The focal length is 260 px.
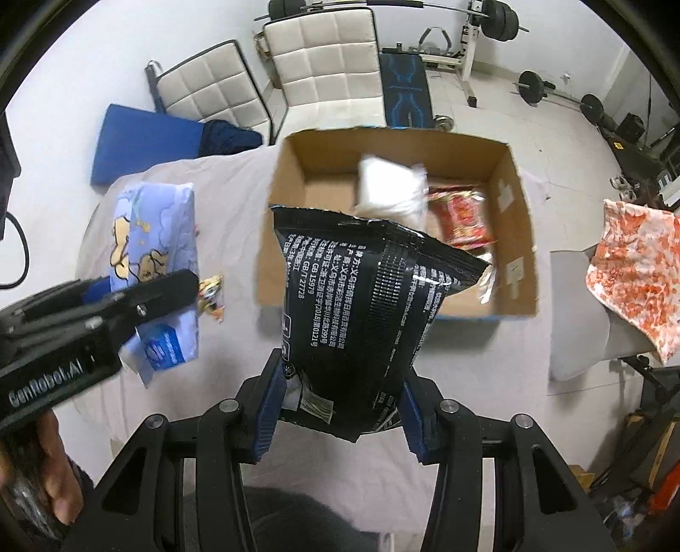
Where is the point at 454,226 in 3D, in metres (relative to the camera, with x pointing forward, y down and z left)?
(0.337, -0.086, -0.164)

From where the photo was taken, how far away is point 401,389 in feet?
0.31

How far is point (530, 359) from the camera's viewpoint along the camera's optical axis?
0.32m

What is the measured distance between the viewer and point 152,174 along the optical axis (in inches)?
20.46

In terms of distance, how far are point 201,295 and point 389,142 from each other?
1.249ft

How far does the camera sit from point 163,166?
1.711ft

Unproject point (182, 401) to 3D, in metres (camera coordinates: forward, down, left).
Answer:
(0.382, 0.207, 0.281)

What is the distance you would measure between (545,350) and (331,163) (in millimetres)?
465

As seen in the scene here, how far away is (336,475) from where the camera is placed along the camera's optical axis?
32.3 cm

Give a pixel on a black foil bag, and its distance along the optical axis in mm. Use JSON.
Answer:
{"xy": [366, 314], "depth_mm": 86}

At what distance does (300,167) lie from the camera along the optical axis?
0.40 meters

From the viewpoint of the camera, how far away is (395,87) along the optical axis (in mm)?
1164

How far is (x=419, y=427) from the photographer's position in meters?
0.07

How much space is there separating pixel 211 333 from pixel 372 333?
392 mm

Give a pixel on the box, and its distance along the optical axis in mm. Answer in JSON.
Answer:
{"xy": [293, 178], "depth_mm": 380}

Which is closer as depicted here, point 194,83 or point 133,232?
point 133,232

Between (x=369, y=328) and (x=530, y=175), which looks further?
(x=530, y=175)

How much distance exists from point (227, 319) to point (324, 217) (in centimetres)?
37.0
